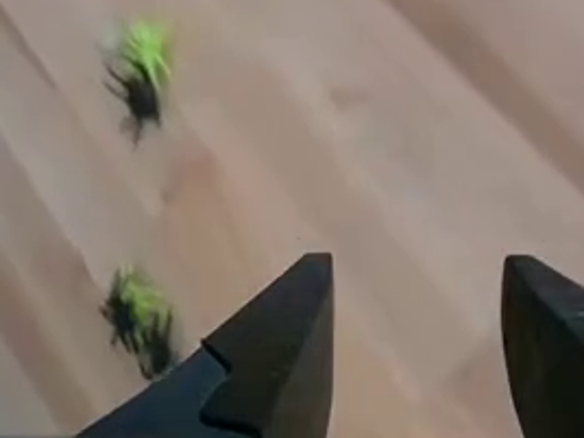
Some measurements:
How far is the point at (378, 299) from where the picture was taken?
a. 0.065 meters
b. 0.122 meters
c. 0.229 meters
c.

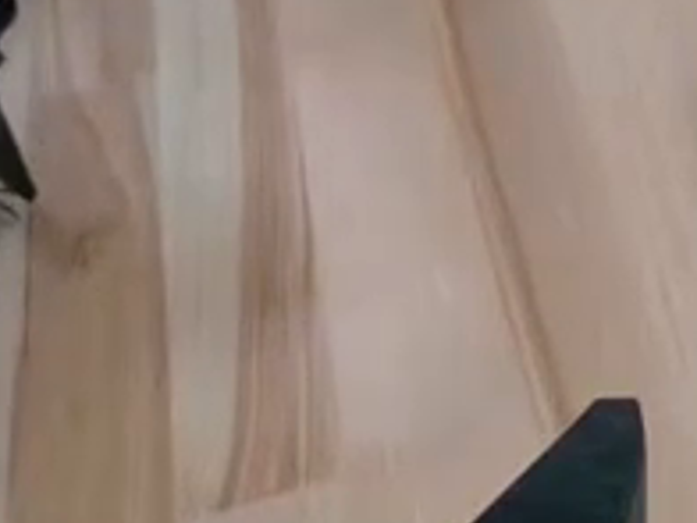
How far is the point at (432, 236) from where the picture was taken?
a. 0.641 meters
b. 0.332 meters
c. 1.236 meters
b.

